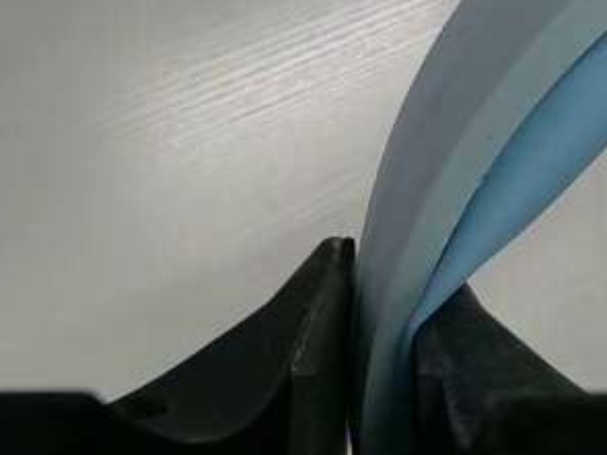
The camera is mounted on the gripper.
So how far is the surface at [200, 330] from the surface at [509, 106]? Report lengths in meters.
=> about 0.301 m
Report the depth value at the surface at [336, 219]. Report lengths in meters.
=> about 0.397 m
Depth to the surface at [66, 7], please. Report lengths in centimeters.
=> about 39.0 cm
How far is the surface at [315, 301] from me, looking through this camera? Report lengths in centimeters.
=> about 11.3 cm
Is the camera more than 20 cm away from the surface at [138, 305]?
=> yes
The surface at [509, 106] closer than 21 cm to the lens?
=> yes
